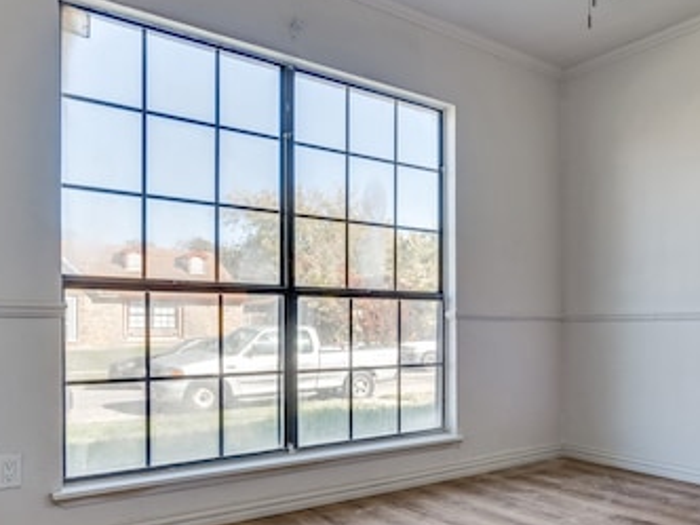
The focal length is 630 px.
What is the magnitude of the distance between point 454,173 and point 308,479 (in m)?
1.96

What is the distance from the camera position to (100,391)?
2834 mm

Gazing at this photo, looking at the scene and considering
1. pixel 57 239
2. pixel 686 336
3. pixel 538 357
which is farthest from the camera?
pixel 538 357

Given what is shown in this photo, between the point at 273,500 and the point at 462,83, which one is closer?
the point at 273,500

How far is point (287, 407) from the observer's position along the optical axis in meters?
3.23

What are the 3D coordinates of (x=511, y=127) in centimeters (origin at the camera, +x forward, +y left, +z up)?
(412, -107, 89)

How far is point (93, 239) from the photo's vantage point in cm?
288

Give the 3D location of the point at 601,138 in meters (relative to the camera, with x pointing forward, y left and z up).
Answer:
(4.01, -1.66, 0.83)

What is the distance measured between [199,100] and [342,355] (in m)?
1.41

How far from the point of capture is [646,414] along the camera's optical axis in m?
3.54

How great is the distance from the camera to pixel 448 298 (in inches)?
150

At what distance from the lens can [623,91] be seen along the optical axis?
389 cm

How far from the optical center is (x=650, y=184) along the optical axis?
144 inches

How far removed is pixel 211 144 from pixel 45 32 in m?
0.72

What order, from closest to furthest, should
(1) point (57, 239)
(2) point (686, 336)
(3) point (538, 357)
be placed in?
(1) point (57, 239), (2) point (686, 336), (3) point (538, 357)

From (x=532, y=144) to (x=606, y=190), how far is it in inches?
23.5

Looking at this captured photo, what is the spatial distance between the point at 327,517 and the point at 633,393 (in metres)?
2.02

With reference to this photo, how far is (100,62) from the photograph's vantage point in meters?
2.97

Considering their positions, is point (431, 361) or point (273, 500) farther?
point (431, 361)

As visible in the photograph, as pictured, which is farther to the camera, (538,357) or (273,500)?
(538,357)

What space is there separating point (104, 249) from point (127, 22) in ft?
3.23

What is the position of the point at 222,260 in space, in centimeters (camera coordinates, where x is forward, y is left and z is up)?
(312, 56, 0)

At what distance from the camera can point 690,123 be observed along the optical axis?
11.3ft
